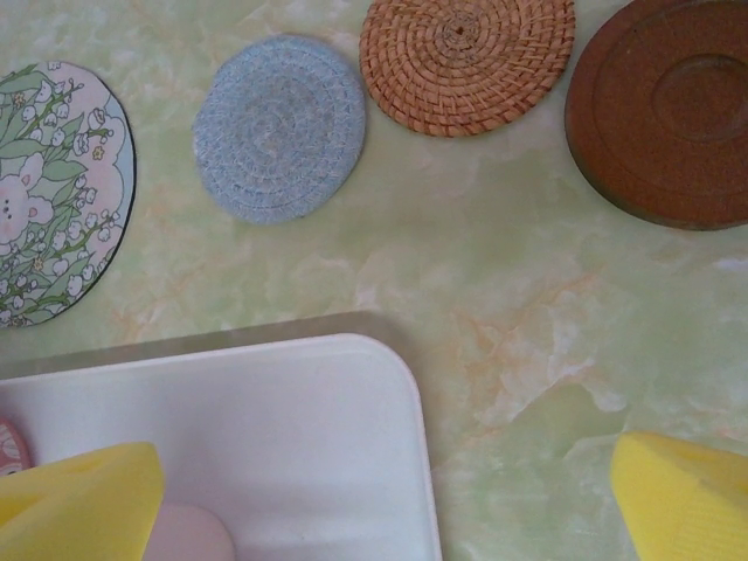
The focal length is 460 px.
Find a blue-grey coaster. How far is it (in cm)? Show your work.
Pixel: (278, 127)
Edge pixels: (240, 216), (321, 43)
Size in pixels = sqrt((321 - 240)**2 + (216 - 43)**2) = 191 px
Real size ~ 10.5 cm
Depth = focal length * real size / size in pixels = 460 * 10.5 / 191 = 25.3 cm
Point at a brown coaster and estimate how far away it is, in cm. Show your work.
Pixel: (452, 69)
Edge pixels: (361, 68), (563, 68)
Size in pixels = 563 - 361 = 202 px
Real size ~ 10.1 cm
Depth = focal length * real size / size in pixels = 460 * 10.1 / 202 = 23.0 cm
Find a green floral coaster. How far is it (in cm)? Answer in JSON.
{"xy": [66, 139], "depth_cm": 29.6}
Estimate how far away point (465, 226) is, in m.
0.22
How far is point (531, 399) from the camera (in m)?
0.20
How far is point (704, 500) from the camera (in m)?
0.07
